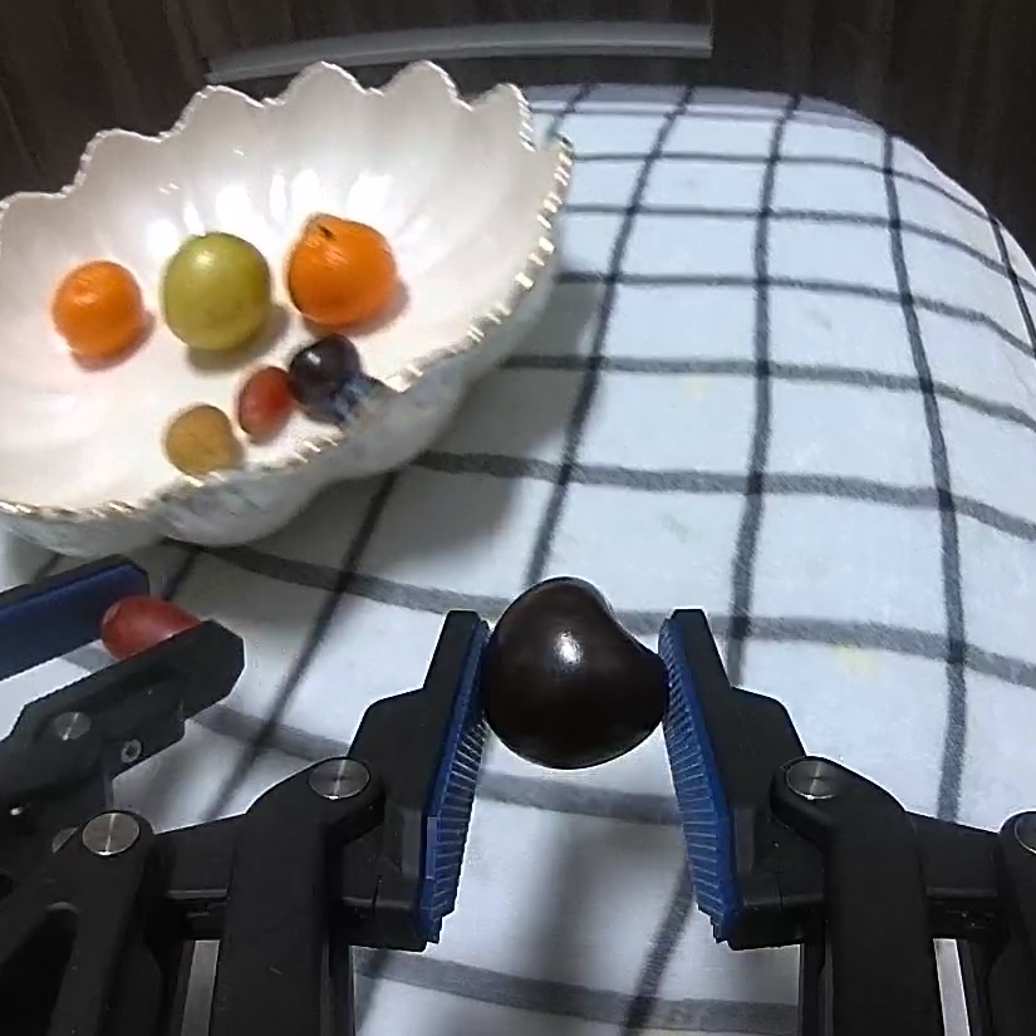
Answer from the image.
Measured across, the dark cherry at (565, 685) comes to 2.7 centimetres.
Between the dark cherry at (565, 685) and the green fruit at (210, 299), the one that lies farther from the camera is the green fruit.
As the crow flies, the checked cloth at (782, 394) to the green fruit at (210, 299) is 21.4 centimetres.
